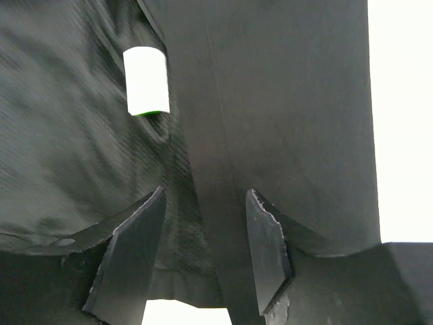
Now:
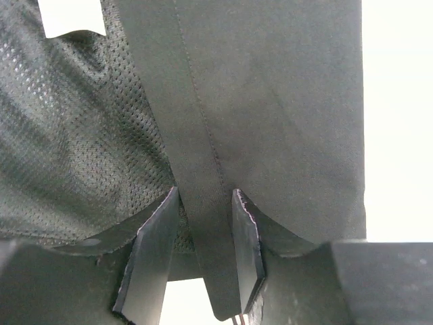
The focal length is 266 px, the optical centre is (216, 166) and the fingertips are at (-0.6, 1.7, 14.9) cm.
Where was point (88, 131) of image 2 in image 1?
[152, 176]
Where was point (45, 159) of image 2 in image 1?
[121, 197]
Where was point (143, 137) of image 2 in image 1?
[187, 181]
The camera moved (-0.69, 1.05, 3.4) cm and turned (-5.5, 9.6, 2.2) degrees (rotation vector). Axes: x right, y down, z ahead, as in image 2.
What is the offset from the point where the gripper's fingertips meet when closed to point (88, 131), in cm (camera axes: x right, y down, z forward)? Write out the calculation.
Match in image 1: (152, 176)
Lens distortion: small
Without the rotation = (152, 176) rotated by (5.5, -9.6, -2.2) degrees = (102, 154)
Disparity in y = 154 - 131 = 23 px
Pixels from centre = 154 - 166 = -12 px
Depth = (focal length · move down - pixels from centre · move ahead) / disparity = (266 · 1.05 - (-12) · 3.4) / 23 = (279.3 - (-40.8)) / 23 = 320.1 / 23 = 13.9 cm
Right of the camera = (x - centre x) · depth / focal length = (88 - 216) · 13.9 / 266 = -6.7 cm
Down from the camera = (y - centre y) · depth / focal length = (131 - 166) · 13.9 / 266 = -1.8 cm
From the fingertips = (right, down, depth) - fingertips = (-6.7, -1.8, 13.9) - (-0.6, 1.7, 14.9) = (-6.1, -3.5, -1.0) cm
If I closed now, would that point be between the fingertips? no
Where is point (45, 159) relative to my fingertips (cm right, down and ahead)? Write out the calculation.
Match in image 1: (121, 197)
Lens distortion: small
Without the rotation = (121, 197) rotated by (5.5, -9.6, -2.2) degrees = (69, 177)
Disparity in x = 69 - 45 = 24 px
Pixels from centre = 69 - 216 = -147 px
Depth = (focal length · move right - pixels from centre · move ahead) / disparity = (266 · (-0.69) - (-147) · 3.4) / 24 = (-183.54 - (-499.8)) / 24 = 316.26 / 24 = 13.2 cm
Right of the camera = (x - centre x) · depth / focal length = (45 - 216) · 13.2 / 266 = -8.5 cm
Down from the camera = (y - centre y) · depth / focal length = (159 - 166) · 13.2 / 266 = -0.3 cm
From the fingertips = (right, down, depth) - fingertips = (-8.5, -0.3, 13.2) - (-0.6, 1.7, 14.9) = (-7.9, -2.0, -1.7) cm
If I closed now, would that point be between the fingertips? no
